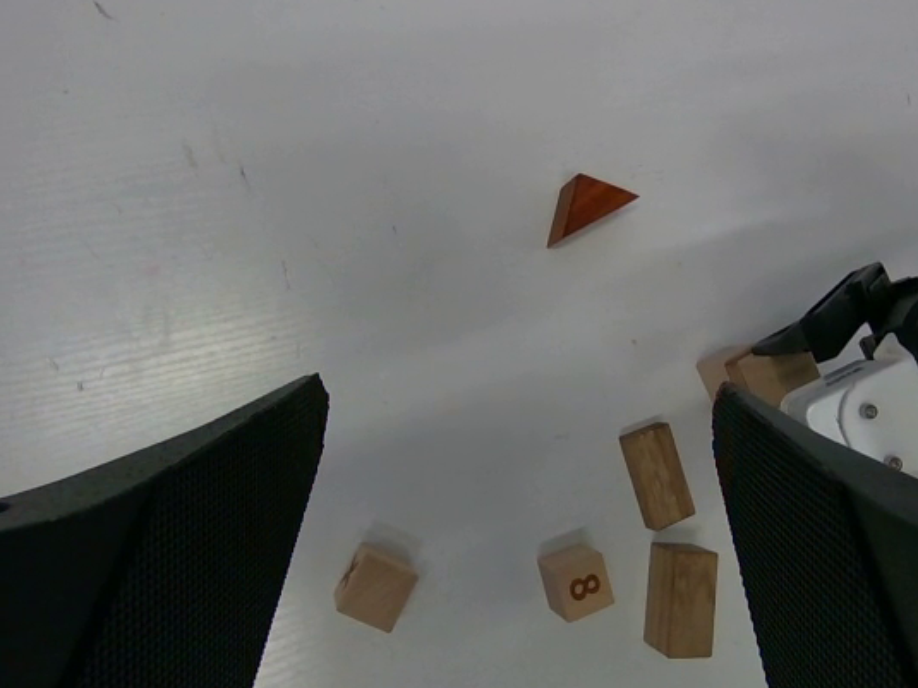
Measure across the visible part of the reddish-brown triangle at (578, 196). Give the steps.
Physical size ≈ 2.9 cm
Edge pixels: (570, 181), (593, 222)
Apparent size = √((593 − 570)² + (222 − 181)²) = 47 px
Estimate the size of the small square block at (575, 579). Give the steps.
Physical size ≈ 3.6 cm
Edge pixels: (566, 550), (587, 615)
Apparent size = √((587 − 566)² + (615 − 550)²) = 68 px
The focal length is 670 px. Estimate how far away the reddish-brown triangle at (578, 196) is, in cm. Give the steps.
Distance = focal length × physical size / apparent size = 670 × 2.9 / 47 = 41.3 cm
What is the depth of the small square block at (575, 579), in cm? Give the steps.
Distance = focal length × physical size / apparent size = 670 × 3.6 / 68 = 35.5 cm
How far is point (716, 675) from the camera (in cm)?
42.0
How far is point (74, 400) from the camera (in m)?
0.322
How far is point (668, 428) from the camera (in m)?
0.416
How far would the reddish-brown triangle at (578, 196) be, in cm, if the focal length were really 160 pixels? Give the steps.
Distance = focal length × physical size / apparent size = 160 × 2.9 / 47 = 9.9 cm
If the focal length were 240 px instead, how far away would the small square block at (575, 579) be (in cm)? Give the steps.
Distance = focal length × physical size / apparent size = 240 × 3.6 / 68 = 12.7 cm
